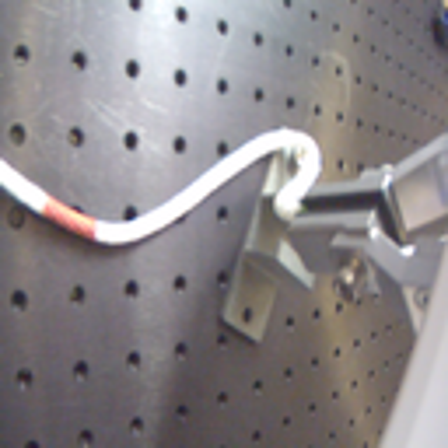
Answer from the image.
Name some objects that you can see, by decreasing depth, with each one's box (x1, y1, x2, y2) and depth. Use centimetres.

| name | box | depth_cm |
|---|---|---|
| white rope | [0, 130, 322, 245] | 20.9 |
| metal bracket | [224, 154, 315, 343] | 18.3 |

